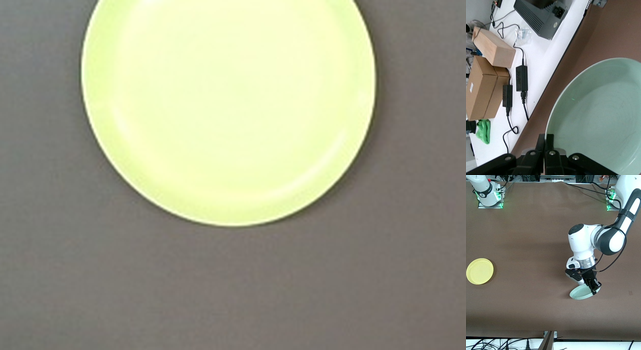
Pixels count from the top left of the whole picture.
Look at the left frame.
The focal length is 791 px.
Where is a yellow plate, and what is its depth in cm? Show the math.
Location: (228, 78)
Edge pixels: (82, 77), (375, 77)
Apparent span = 375 - 82 = 293 px
Actual span ≈ 18.5 cm
Distance from the camera = focal length × actual span / apparent span = 791 × 18.5 / 293 = 49.9 cm
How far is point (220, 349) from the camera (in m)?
0.550
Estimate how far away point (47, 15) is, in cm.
50.0
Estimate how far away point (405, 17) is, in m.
0.491
